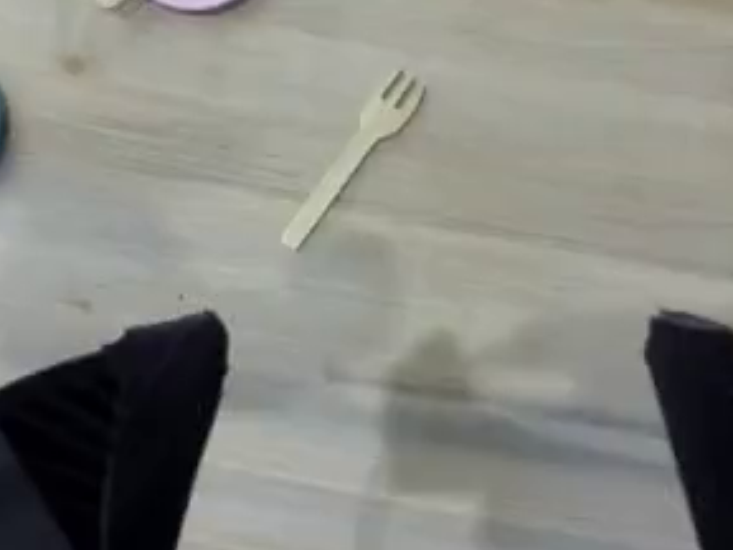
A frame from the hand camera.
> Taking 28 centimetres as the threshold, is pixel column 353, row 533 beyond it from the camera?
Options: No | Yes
Yes
